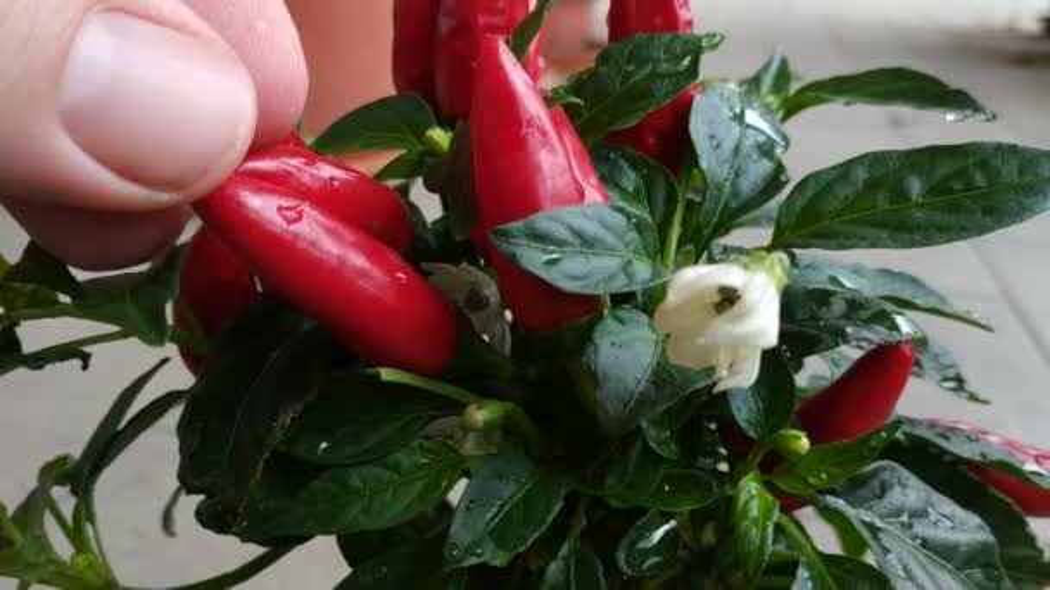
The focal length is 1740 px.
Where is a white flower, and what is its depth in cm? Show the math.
Pixel: (724, 316)
Edge pixels: (681, 364), (781, 254)
Apparent size = √((781 − 681)² + (364 − 254)²) = 149 px
Real size ≈ 1.3 cm
Depth = focal length × real size / apparent size = 1740 × 1.3 / 149 = 15.2 cm
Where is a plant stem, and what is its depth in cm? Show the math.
Pixel: (427, 385)
Edge pixels: (368, 371), (482, 401)
Apparent size = √((482 − 368)² + (401 − 371)²) = 118 px
Real size ≈ 1.1 cm
Depth = focal length × real size / apparent size = 1740 × 1.1 / 118 = 16.2 cm
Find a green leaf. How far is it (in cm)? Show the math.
Pixel: (346, 494)
Edge pixels: (204, 521), (463, 466)
Apparent size = √((463 − 204)² + (521 − 466)²) = 265 px
Real size ≈ 2.5 cm
Depth = focal length × real size / apparent size = 1740 × 2.5 / 265 = 16.4 cm
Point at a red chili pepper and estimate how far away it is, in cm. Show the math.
Pixel: (522, 178)
Edge pixels: (498, 37), (546, 330)
Apparent size = √((546 − 498)² + (330 − 37)²) = 297 px
Real size ≈ 2.7 cm
Depth = focal length × real size / apparent size = 1740 × 2.7 / 297 = 15.8 cm
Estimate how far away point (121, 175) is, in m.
0.158
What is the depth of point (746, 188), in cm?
17.7
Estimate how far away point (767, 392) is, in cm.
17.0
